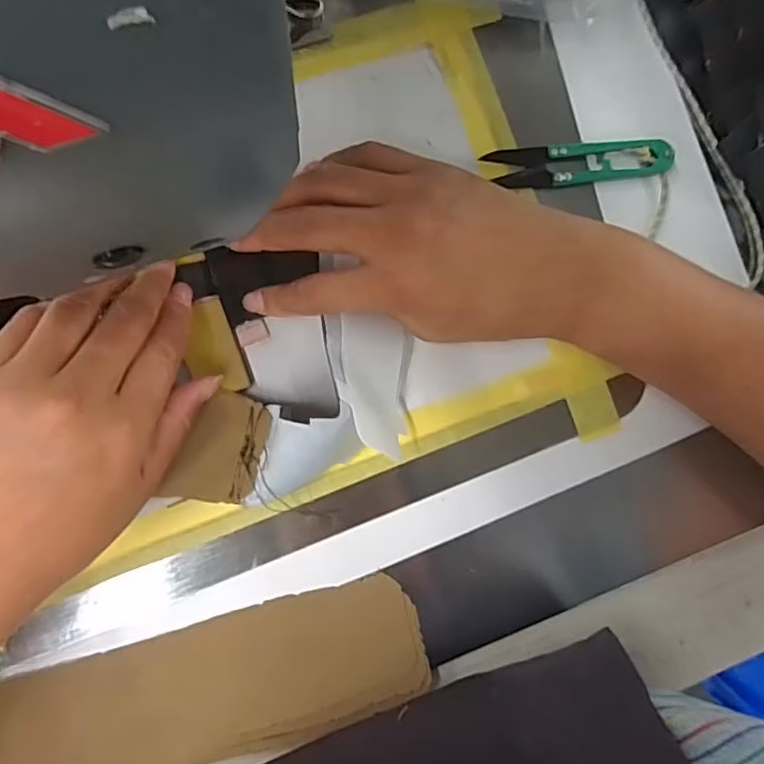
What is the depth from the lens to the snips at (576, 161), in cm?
31.5
